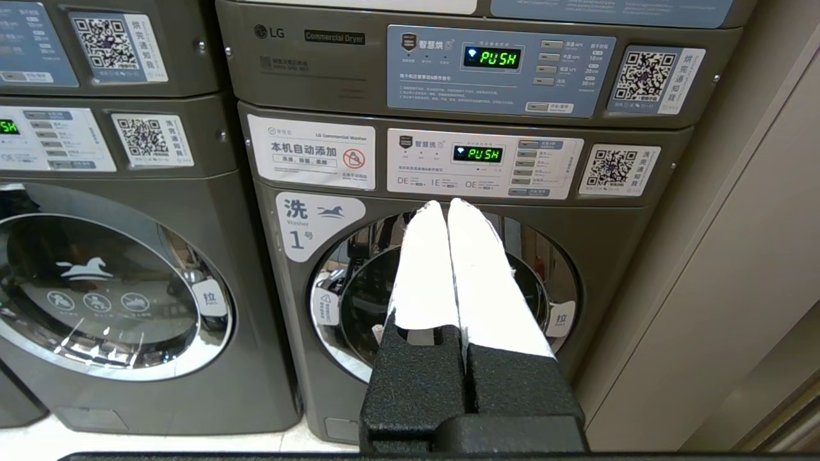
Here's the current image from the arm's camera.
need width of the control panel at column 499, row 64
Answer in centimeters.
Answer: approx. 10.1cm
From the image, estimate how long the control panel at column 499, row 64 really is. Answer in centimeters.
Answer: approx. 27.6cm
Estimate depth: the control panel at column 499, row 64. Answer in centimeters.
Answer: approx. 52.3cm
